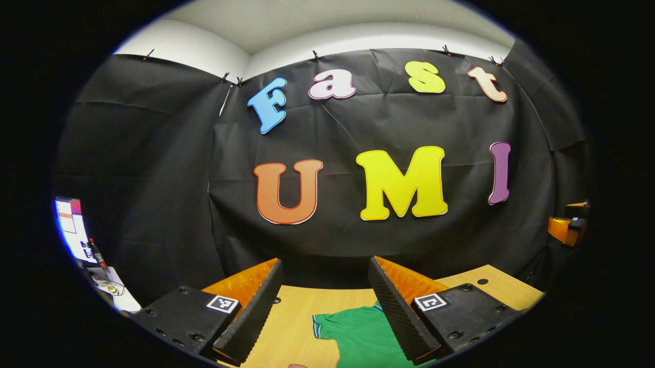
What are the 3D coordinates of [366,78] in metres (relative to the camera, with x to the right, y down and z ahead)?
(0.201, -0.601, 0.634)

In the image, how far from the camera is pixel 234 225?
2.151 feet

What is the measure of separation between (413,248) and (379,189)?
0.336m

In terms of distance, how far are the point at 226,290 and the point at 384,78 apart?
948 mm

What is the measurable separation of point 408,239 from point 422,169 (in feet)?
1.109

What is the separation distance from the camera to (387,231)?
61.1cm

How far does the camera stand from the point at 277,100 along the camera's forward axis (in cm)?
69.9

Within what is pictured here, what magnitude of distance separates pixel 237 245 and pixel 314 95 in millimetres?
871

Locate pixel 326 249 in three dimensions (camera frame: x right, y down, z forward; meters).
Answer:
(0.003, 0.292, 0.611)

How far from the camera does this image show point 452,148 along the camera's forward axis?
56.2cm

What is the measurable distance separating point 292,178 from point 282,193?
8.2cm

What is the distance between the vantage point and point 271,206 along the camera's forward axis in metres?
0.648

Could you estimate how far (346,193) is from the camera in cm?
62.5

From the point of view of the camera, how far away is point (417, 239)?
588 mm

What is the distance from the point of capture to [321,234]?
2.027ft

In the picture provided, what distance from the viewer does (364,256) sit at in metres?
0.605

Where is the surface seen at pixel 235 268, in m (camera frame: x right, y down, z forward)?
(-0.455, 0.475, 0.634)

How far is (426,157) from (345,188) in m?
0.379
